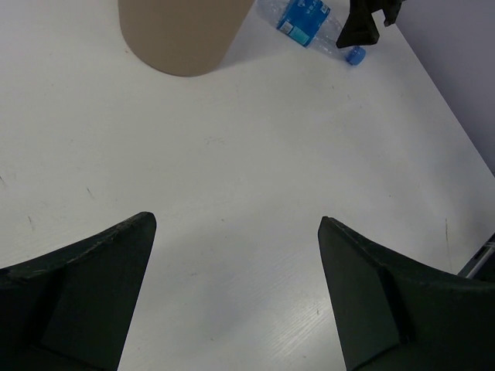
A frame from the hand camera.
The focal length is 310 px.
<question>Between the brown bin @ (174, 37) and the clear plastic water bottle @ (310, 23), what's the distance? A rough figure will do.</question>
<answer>The clear plastic water bottle @ (310, 23) lies at a distance from the brown bin @ (174, 37) of about 29cm.</answer>
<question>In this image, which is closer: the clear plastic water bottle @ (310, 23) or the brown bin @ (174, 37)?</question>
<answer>Depth-wise, of the clear plastic water bottle @ (310, 23) and the brown bin @ (174, 37), the nearer is the brown bin.</answer>
